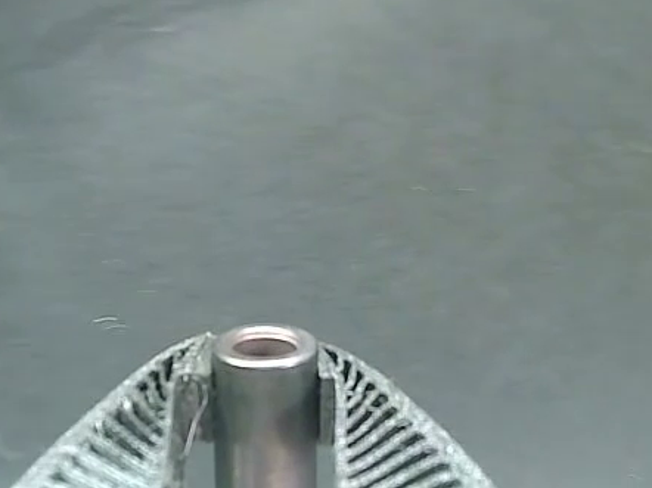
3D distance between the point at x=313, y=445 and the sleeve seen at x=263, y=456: 1.0 cm
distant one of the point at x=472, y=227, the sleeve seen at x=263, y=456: the point at x=472, y=227
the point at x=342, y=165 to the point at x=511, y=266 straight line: 7.7 cm
